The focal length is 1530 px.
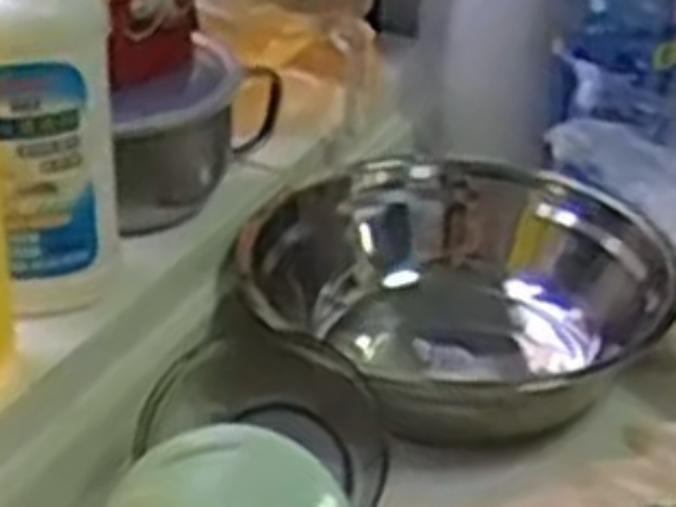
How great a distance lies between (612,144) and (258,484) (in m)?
0.358

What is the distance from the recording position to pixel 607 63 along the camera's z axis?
1.008 meters

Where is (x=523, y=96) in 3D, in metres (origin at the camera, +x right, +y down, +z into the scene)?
(0.126, -0.107, 1.054)

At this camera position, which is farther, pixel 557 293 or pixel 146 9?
pixel 557 293

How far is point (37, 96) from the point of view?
0.747 m

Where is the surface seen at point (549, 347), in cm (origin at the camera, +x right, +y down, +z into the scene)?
(13.2, 5.9, 98.0)

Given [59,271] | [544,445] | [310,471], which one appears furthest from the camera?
[544,445]

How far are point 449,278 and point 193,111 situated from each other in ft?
0.691

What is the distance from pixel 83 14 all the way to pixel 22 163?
0.081m

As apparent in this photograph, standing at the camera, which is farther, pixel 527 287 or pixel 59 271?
pixel 527 287

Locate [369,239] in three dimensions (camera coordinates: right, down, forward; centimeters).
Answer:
(1.9, -0.9, 95.0)

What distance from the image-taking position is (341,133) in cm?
101.5

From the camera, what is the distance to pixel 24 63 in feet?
2.429

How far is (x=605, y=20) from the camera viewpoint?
1.019 metres

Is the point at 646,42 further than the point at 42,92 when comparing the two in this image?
Yes

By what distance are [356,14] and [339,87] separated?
0.068 metres

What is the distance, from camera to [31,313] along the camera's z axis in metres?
0.784

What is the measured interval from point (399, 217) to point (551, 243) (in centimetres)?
9.8

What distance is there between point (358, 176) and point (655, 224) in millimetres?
180

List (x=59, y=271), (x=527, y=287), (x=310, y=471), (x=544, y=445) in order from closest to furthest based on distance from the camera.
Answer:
1. (x=310, y=471)
2. (x=59, y=271)
3. (x=544, y=445)
4. (x=527, y=287)

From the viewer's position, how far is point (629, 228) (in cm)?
96.1

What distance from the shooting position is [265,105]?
0.939m

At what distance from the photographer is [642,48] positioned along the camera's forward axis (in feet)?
3.299
